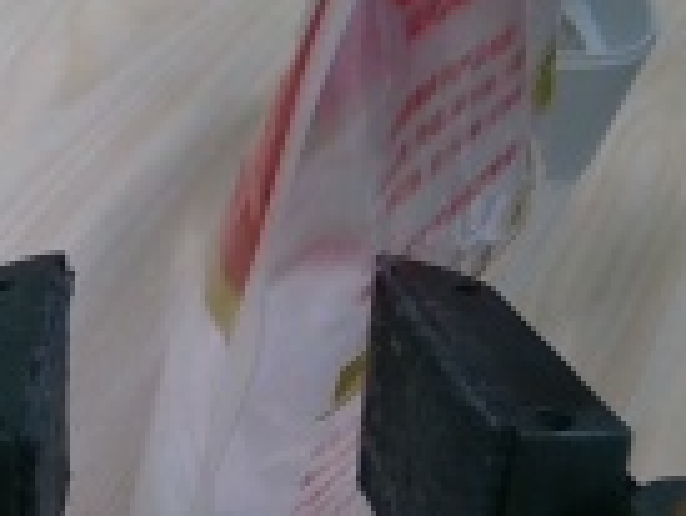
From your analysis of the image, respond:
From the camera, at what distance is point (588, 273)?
14.27 inches

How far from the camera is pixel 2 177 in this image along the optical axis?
13.03 inches

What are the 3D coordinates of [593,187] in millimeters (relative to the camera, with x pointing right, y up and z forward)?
(83, 23, 393)

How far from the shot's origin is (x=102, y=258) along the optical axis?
31.8 cm

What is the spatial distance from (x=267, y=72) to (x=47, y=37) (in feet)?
0.261

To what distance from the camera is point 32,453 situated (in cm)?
7.9

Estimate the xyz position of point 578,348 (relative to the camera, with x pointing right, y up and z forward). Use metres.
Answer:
(0.068, -0.028, 0.339)

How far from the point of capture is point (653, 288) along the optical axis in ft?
1.196

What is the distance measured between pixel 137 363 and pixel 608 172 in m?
0.189

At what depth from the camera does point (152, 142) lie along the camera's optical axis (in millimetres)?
358

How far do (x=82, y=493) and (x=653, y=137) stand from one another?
255mm

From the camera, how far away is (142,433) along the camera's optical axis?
11.02 inches

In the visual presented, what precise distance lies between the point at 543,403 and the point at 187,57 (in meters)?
0.326

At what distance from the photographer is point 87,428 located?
0.908 feet

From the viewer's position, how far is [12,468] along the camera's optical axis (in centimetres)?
7.6

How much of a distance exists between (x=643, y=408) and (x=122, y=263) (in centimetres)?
15.6

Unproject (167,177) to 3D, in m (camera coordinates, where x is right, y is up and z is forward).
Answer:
(-0.057, 0.026, 0.348)

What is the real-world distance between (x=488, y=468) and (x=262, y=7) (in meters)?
0.361
